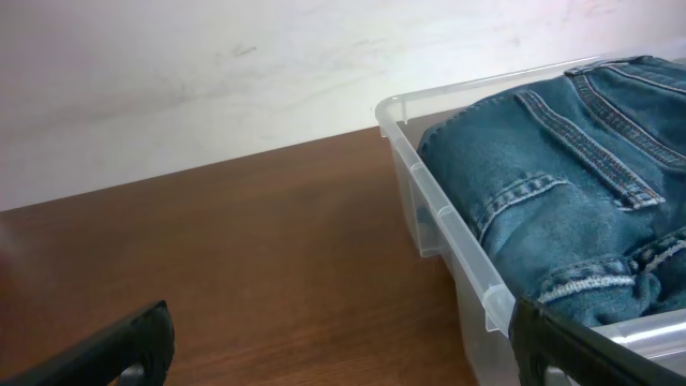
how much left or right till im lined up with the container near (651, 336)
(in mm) 101 right
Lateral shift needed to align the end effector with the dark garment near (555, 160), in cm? 13.6 right
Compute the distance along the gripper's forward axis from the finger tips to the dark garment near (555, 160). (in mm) 138
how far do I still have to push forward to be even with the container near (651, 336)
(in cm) 1.0
